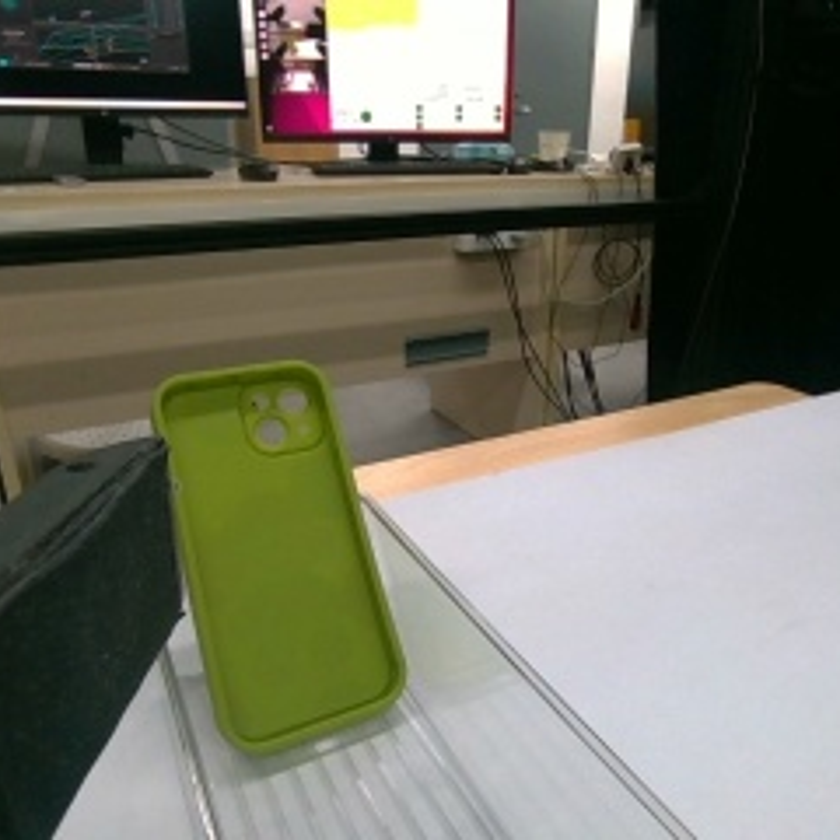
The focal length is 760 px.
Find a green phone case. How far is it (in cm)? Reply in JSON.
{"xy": [299, 638], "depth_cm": 30.5}
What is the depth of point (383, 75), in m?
1.74
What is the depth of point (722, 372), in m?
1.59
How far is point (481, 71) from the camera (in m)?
1.80
